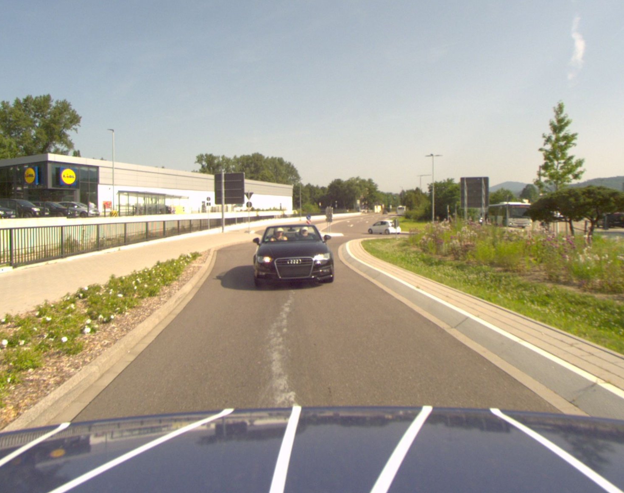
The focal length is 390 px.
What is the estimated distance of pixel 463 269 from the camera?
10774 millimetres

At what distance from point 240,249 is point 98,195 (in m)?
34.7

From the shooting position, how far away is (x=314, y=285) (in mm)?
9183

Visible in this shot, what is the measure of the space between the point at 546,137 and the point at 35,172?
46821 mm

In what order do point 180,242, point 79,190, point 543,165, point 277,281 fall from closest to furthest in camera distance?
point 277,281
point 543,165
point 180,242
point 79,190

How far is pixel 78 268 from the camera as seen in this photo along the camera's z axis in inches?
504

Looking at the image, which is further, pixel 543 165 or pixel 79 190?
pixel 79 190

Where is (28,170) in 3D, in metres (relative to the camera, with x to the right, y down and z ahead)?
(-31.20, -8.35, 40.65)

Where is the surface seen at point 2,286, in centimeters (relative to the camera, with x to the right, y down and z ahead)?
(-795, 101, 971)

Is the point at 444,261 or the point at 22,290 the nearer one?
the point at 22,290

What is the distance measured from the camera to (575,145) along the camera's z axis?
18703mm

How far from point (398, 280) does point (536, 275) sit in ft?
10.6

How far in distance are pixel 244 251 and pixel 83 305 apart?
11848 millimetres

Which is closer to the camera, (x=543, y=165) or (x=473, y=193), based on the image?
(x=543, y=165)

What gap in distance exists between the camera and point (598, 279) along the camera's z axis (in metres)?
7.21

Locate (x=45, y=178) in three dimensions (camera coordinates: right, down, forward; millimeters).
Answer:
(-29004, -7441, 40406)

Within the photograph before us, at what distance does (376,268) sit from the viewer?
34.6 ft

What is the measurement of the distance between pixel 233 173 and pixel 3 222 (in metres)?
17.9

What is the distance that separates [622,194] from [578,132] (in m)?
8.35

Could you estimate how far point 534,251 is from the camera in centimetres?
1111

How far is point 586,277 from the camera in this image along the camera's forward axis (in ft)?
23.8

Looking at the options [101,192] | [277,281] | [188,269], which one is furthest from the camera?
[101,192]

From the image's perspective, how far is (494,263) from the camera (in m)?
10.5
